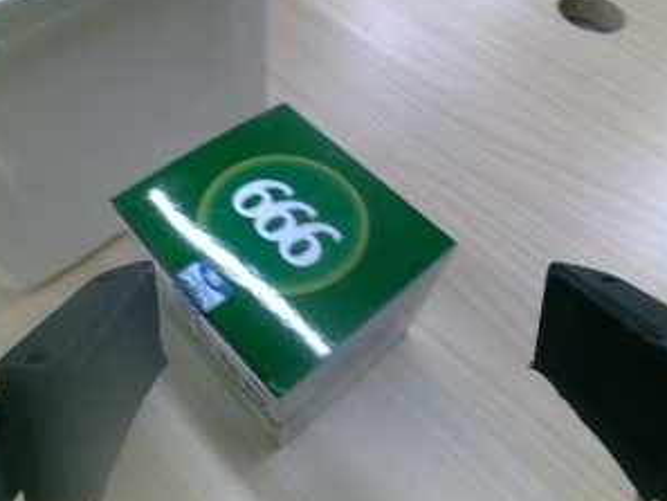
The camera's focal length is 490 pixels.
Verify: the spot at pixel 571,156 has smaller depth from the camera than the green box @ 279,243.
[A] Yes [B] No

[B]

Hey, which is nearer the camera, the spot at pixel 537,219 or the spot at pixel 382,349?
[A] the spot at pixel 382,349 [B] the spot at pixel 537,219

[A]

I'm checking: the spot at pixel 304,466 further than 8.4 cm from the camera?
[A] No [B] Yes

[B]

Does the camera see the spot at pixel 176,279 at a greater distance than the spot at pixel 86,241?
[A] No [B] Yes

[A]

